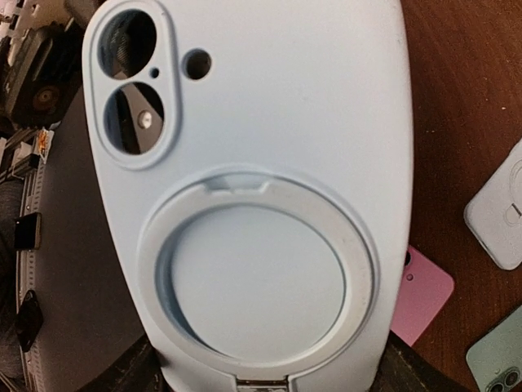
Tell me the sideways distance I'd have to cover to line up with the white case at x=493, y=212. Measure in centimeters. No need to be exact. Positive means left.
-20
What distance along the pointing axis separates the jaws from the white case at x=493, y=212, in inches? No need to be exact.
4
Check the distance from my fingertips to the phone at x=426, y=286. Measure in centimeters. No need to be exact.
17
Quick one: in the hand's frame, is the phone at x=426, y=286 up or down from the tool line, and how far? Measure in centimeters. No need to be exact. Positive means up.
-6
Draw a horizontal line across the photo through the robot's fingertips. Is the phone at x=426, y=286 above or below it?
above
